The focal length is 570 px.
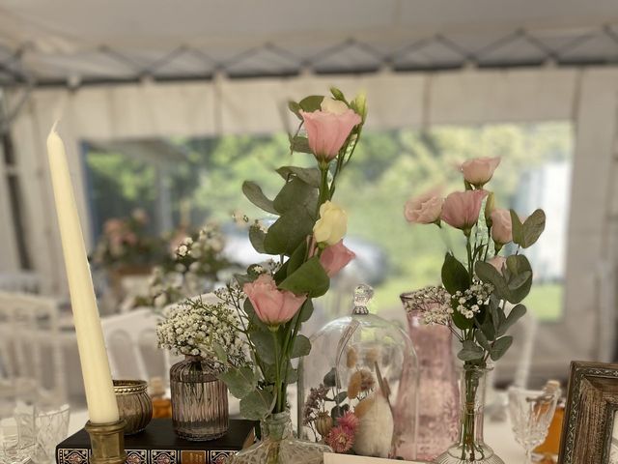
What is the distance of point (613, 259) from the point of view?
3832 mm

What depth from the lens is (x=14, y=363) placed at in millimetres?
3061

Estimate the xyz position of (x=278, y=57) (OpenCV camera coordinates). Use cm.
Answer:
(-19, -111, 365)

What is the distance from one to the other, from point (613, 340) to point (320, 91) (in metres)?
2.61

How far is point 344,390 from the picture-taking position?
908mm

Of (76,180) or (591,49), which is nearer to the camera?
(76,180)

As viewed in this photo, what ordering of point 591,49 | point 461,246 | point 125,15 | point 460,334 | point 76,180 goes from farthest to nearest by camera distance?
point 461,246, point 591,49, point 125,15, point 460,334, point 76,180

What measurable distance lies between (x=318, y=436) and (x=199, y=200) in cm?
373

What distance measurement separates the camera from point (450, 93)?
367 cm

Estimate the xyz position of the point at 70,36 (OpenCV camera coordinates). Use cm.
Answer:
(-134, -110, 322)

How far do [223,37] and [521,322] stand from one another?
225cm

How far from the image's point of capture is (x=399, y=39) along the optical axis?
3.27 m

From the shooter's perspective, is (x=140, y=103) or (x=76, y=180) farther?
(x=140, y=103)

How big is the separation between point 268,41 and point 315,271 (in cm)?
294

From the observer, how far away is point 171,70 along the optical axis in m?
3.80

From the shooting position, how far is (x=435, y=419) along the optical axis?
109 cm

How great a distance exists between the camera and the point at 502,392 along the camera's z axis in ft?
4.79

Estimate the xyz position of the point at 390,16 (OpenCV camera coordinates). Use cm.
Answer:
(44, -115, 306)

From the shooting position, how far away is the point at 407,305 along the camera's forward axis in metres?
0.88

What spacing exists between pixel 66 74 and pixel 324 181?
3.59 metres

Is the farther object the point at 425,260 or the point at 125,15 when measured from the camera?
the point at 425,260

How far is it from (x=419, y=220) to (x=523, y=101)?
10.5 ft

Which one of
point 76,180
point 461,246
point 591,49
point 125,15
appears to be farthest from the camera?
point 461,246
